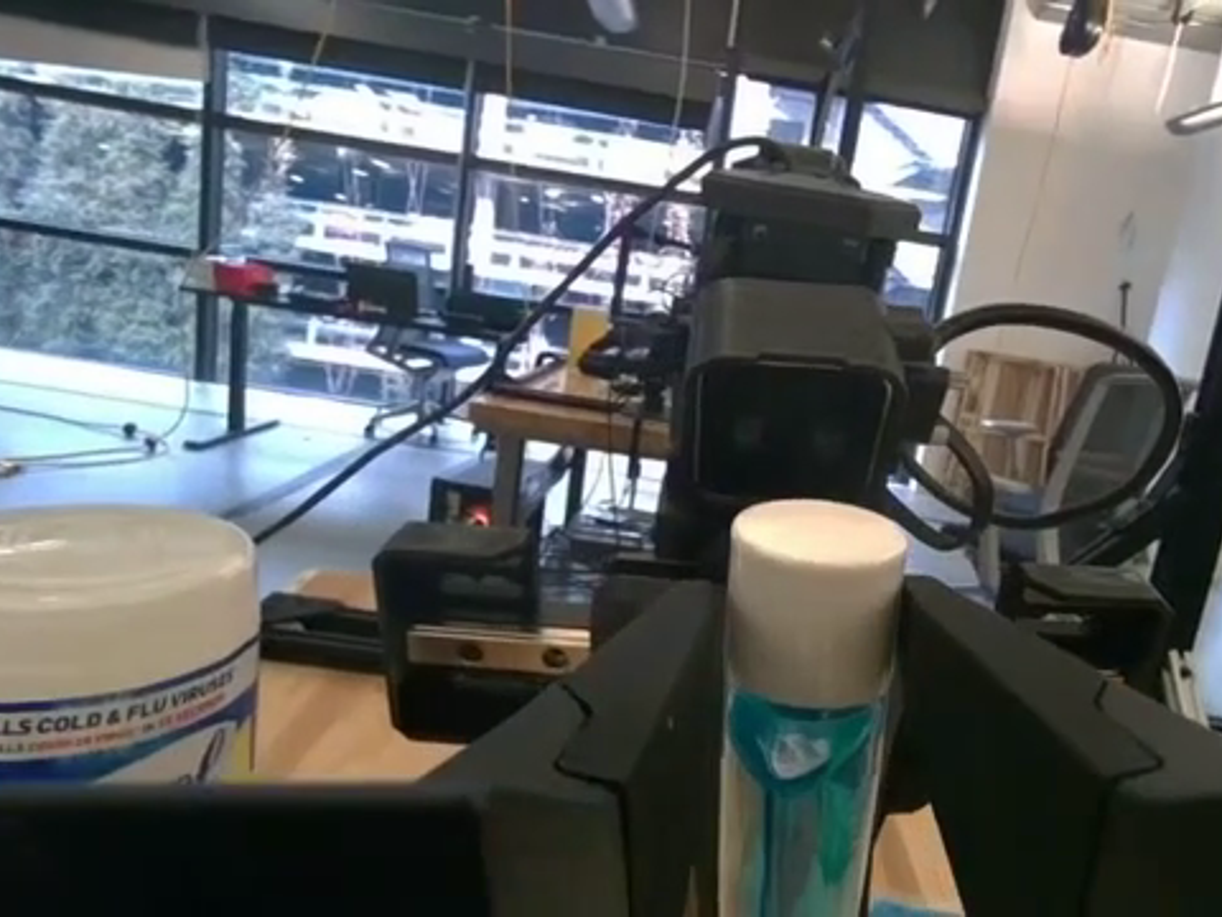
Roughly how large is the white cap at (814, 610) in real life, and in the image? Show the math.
Actual size: about 2.7 cm
Edge pixels: (809, 707), (821, 503)
Apparent size = sqrt((821 - 809)^2 + (707 - 503)^2) = 204 px
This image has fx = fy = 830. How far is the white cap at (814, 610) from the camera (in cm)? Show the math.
Distance from the camera = focal length * actual size / apparent size = 830 * 2.7 / 204 = 11.0 cm
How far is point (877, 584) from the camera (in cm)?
9.9
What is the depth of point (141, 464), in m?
3.577
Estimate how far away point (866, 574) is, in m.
0.098
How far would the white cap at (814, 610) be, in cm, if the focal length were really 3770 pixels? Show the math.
Distance from the camera = focal length * actual size / apparent size = 3770 * 2.7 / 204 = 49.9 cm
